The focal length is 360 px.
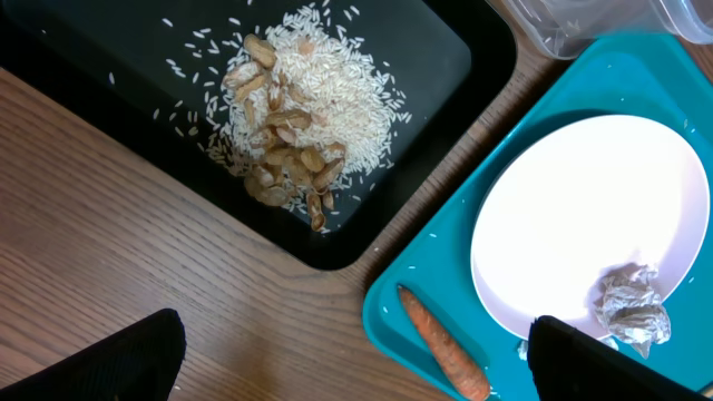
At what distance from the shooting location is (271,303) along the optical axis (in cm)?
28.7

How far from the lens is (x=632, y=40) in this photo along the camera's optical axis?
238 millimetres

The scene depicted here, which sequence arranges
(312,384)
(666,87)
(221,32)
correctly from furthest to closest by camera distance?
(312,384)
(666,87)
(221,32)

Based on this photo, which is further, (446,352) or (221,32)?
(446,352)

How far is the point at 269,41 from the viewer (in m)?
0.224

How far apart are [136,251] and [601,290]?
0.367 metres

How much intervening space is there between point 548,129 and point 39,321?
0.405 meters

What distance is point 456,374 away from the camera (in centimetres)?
29.2

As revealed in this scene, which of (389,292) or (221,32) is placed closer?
(221,32)

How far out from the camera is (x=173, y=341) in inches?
3.56

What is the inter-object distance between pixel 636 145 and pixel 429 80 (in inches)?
6.31

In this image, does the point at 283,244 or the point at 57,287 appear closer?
the point at 283,244

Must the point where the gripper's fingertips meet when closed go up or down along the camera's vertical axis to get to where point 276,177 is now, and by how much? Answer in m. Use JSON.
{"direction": "up", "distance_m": 0.049}

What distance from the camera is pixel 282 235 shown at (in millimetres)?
250

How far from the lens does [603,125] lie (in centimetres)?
25.0

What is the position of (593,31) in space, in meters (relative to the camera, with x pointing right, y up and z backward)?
(0.150, 0.108, -0.228)

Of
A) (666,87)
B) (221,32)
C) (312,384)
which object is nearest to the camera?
(221,32)

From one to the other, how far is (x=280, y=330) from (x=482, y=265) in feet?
0.557

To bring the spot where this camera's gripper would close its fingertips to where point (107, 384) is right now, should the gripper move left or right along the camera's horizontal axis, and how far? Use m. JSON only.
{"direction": "left", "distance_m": 0.046}

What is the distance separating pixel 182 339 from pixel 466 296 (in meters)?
0.247

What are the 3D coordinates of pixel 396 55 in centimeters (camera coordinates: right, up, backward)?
(2.5, 9.5, -23.5)

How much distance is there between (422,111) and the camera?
0.249 metres

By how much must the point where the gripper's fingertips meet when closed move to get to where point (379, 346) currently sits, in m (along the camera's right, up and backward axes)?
(0.018, -0.082, -0.192)

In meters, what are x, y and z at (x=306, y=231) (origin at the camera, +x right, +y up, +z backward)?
(-0.037, -0.022, -0.265)

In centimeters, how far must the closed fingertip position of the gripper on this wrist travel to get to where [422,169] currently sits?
15.2

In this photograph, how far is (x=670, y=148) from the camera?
25.6 centimetres

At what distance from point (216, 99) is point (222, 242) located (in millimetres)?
102
